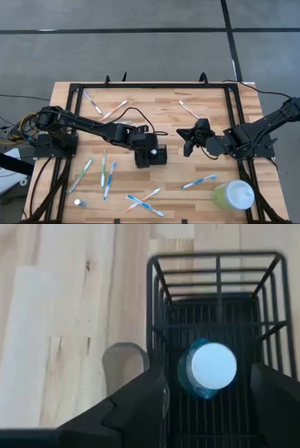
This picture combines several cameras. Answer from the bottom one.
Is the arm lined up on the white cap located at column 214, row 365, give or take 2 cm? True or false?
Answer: True.
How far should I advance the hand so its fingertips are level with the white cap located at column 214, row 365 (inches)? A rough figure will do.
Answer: 1 in or so.
